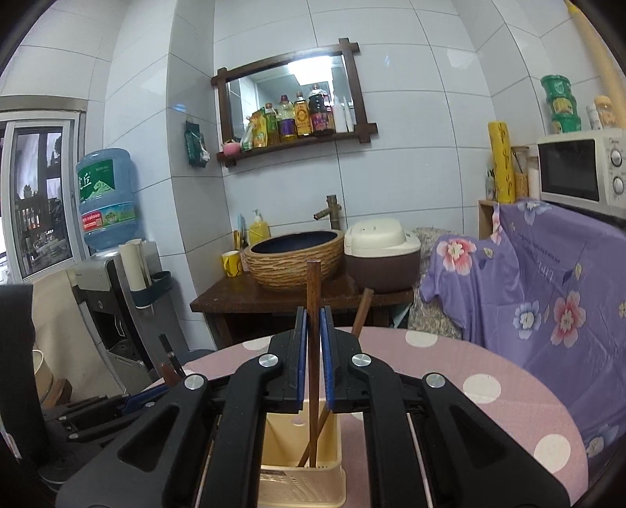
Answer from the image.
Hey, which is nearer the camera, the spot at pixel [360, 392] or the spot at pixel [446, 243]? Answer: The spot at pixel [360, 392].
Could you estimate how far the spot at pixel [411, 347] is from the camera, in meters? No need to be exact. Answer: 0.43 m.
What's the depth of the spot at pixel [223, 158] in this frame, in meters? No need to be exact. Answer: 1.05 m.
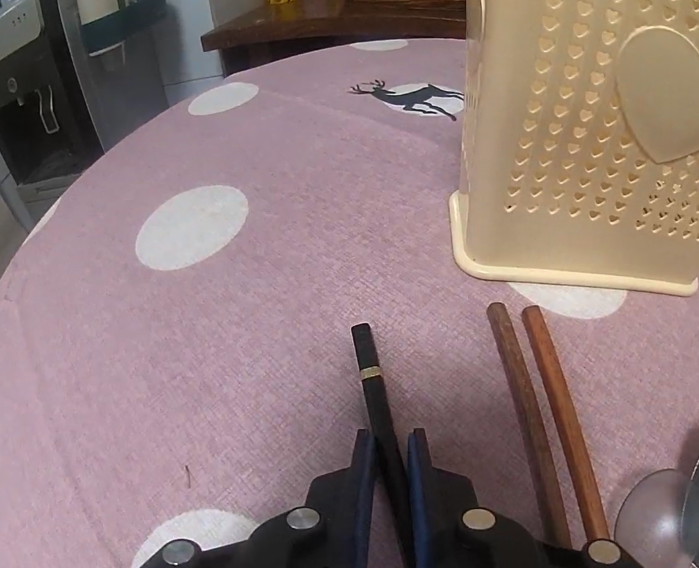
Hey, which is nearer the camera, the spot at pixel [420, 432] or the spot at pixel [227, 72]? Answer: The spot at pixel [420, 432].
Could you estimate how far the spot at pixel [160, 226] is from the camera, in meters? No need to be exact. Answer: 0.22 m.
What's the depth of the spot at pixel [384, 92] in this frame, in meters? No need to be exact. Answer: 0.31 m.
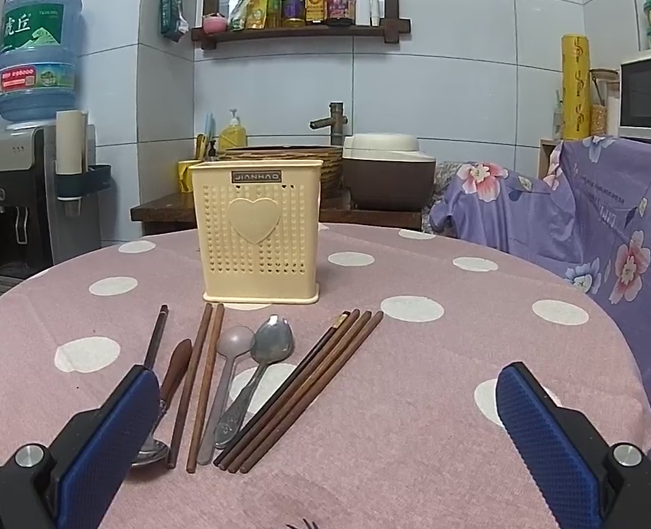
Hey, which is nearer the camera, the spot at pixel [101, 389] or the spot at pixel [305, 8]? Answer: The spot at pixel [101, 389].
Could you estimate how far the spot at pixel [349, 69] is from the camera, in meters? No need to be exact. Answer: 1.34 m.
What's the depth of the spot at pixel [604, 80] in this frame, in meters? No need to be exact. Answer: 1.01 m.
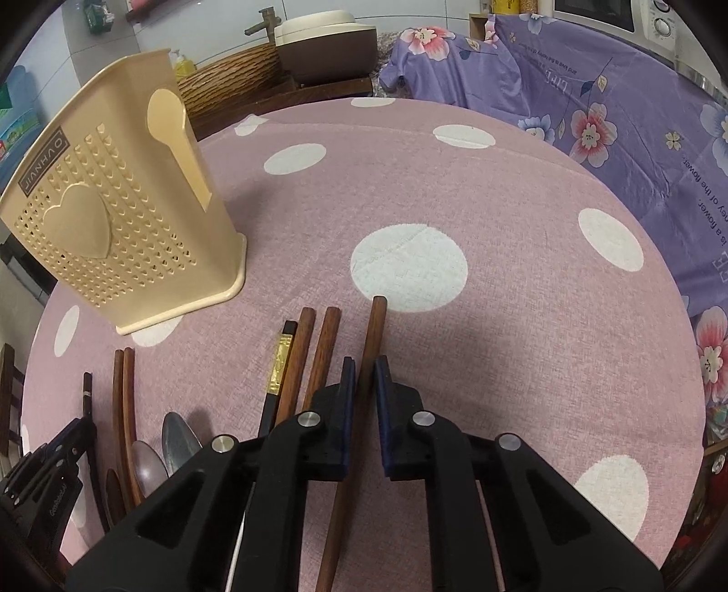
Hey, which is nearer the camera, the spot at pixel [412, 205] or the spot at pixel [339, 145]? Answer: The spot at pixel [412, 205].
Could you estimate how far the spot at pixel [371, 440] is from the camera, in meters? No need to be exact. Answer: 0.11 m.
What's the depth of the spot at pixel [410, 84] in this frame, in meters? No need to be exact. Answer: 0.50 m.
